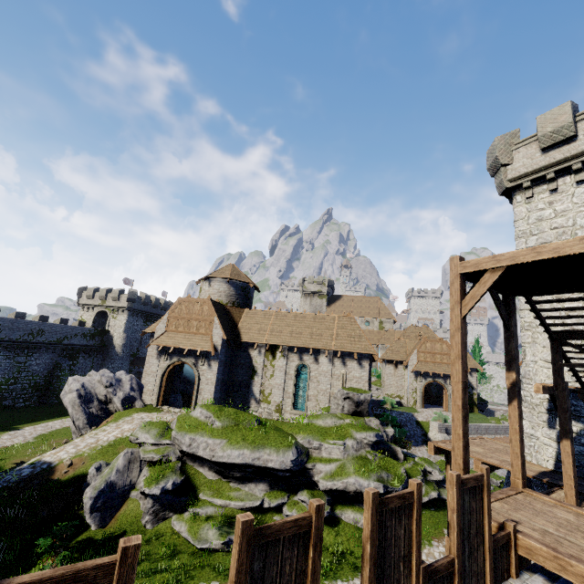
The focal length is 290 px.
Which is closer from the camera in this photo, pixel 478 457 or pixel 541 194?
pixel 478 457

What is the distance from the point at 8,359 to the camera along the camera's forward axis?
112ft

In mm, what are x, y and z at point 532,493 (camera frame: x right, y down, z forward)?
(6475, 5418, 7863)

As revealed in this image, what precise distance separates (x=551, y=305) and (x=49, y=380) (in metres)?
52.2

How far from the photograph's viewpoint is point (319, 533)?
3.43 metres

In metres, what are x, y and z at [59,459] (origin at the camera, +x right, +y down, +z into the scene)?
(-13.23, 9.54, 16.64)

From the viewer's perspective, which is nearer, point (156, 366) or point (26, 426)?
point (156, 366)

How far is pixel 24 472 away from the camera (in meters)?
15.7

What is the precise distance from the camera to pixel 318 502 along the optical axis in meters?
3.51

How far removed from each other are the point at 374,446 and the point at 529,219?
1607 centimetres

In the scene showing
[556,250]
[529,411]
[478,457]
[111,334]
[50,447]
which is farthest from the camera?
[111,334]

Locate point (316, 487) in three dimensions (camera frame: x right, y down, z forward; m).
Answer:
(1.36, 11.00, 16.41)

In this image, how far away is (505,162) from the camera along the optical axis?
1633 cm

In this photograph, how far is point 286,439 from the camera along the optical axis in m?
16.7

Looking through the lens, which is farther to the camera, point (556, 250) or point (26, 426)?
point (26, 426)

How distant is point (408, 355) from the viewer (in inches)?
1658

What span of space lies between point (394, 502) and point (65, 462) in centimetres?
1972

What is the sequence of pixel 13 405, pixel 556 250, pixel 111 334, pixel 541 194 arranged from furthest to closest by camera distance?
pixel 111 334, pixel 13 405, pixel 541 194, pixel 556 250

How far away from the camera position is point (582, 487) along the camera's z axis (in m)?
10.5

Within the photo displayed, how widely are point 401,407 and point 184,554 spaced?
3079cm

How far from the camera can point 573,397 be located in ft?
41.1

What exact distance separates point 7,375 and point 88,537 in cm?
3175

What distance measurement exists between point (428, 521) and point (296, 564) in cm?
1965
